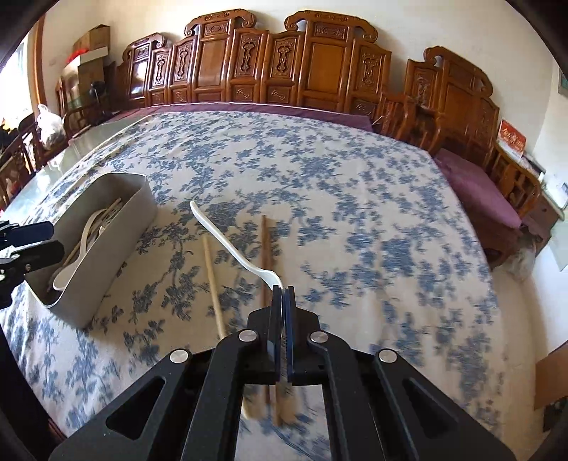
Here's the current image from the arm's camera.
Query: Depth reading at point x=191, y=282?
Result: 20.4 centimeters
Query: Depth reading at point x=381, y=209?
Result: 30.2 centimeters
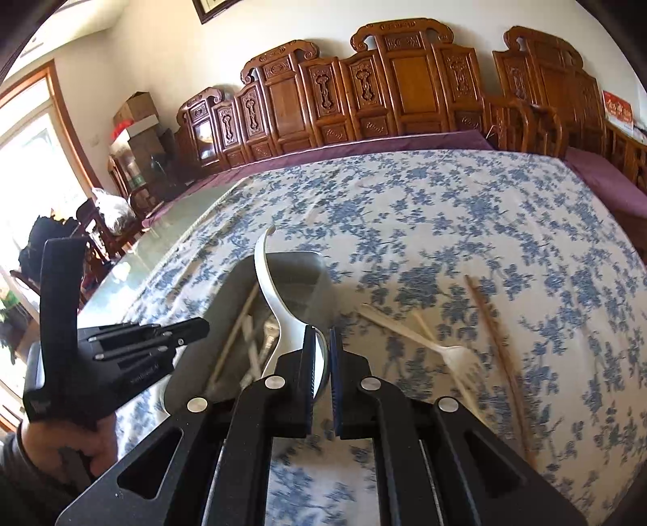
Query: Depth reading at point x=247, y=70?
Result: 107.5 centimeters
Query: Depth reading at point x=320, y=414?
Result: 19.1 centimeters
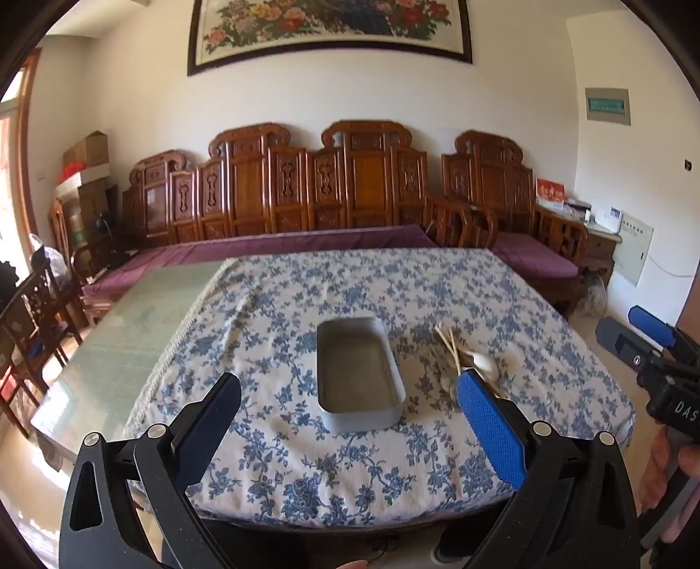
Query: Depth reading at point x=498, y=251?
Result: 113.6 centimeters
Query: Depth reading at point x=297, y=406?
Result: 39.2 centimeters
